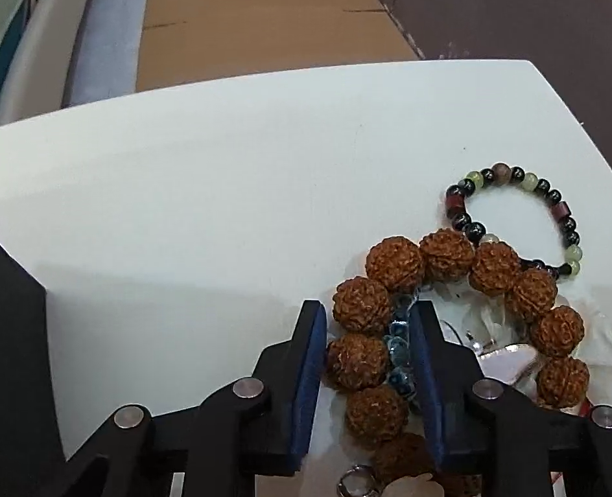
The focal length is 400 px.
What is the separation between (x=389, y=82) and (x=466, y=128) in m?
0.045

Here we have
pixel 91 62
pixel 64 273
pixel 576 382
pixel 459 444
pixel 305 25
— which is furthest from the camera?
pixel 305 25

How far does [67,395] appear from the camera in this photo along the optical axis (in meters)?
0.109

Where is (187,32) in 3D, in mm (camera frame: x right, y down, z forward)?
(-306, -511, 839)

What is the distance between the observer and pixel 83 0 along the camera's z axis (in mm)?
709

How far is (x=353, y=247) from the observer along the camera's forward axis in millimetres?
143

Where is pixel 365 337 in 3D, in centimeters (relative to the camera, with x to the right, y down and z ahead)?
(1.7, 2.7, 11.5)

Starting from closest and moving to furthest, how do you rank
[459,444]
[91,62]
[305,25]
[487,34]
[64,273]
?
[459,444] < [64,273] < [487,34] < [91,62] < [305,25]

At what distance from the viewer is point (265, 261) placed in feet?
0.451

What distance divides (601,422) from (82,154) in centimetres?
19.1

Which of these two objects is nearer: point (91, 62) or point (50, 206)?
point (50, 206)

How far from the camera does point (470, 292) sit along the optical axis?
0.129m

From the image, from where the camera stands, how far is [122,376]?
115 millimetres

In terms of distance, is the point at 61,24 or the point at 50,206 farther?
the point at 61,24

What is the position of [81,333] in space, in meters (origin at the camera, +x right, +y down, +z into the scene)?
(-0.077, 0.030, 0.119)

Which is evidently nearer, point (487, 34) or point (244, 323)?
point (244, 323)

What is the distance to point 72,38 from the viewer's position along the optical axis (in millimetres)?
642

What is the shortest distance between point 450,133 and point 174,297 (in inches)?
5.49

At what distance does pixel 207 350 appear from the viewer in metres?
0.123

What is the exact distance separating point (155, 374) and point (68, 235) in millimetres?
62

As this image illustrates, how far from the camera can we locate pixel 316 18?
2.997 ft

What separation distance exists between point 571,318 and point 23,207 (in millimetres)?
211

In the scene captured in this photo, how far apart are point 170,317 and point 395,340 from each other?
0.238ft
